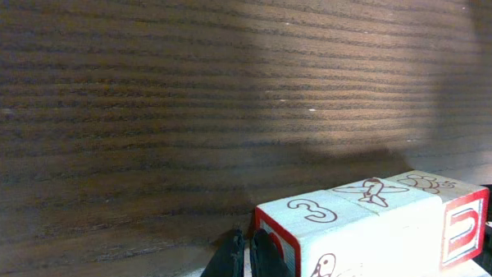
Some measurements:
<question>I need to point straight at the block at <464, 196>. How much left/right, how much up/down in centimeters? Just the number. Positive means left and down.</question>
<answer>(-8.3, -1.2)</answer>
<question>Along the tool's pointing axis, how far past the tip is the block at <464, 196> in centimeters? Just the number.</question>
<answer>1.1</answer>
